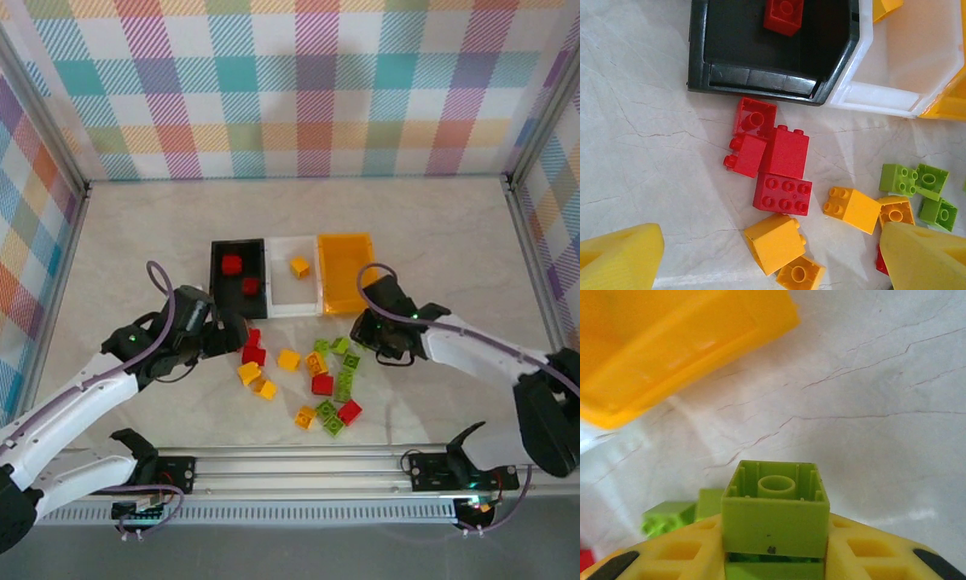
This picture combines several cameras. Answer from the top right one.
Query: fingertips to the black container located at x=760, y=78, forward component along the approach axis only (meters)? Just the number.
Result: 0.127
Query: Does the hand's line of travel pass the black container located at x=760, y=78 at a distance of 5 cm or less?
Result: Yes.
